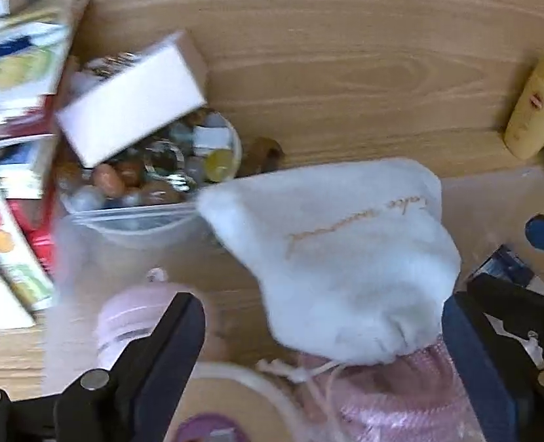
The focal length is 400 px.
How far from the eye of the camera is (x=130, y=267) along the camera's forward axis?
8.68 inches

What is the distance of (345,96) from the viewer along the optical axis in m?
0.285

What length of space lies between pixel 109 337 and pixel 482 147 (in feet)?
1.084

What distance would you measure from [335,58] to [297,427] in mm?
229

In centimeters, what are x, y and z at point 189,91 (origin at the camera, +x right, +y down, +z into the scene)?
(-4.0, -5.9, 17.9)

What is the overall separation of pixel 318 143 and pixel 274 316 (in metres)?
0.194

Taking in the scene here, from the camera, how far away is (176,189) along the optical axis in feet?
0.666

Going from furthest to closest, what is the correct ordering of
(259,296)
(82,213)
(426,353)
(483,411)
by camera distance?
(259,296)
(82,213)
(426,353)
(483,411)

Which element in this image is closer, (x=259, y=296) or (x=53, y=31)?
(x=53, y=31)

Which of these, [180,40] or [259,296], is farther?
[259,296]

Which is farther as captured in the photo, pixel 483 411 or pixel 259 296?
pixel 259 296

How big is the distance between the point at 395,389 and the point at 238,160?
0.147 m

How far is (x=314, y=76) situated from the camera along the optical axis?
0.267 m

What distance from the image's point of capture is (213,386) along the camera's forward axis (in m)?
0.135

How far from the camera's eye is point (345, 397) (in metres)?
0.128

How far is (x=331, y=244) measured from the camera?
0.465ft

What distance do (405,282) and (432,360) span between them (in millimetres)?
37

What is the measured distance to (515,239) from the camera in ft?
0.789

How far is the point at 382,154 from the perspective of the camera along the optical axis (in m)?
0.313

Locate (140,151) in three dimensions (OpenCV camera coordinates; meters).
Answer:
(-0.069, -0.035, 0.201)

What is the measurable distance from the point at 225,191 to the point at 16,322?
0.528ft

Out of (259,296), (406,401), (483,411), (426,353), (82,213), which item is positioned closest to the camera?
(483,411)

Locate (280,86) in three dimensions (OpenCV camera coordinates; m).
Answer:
(0.005, -0.093, 0.269)
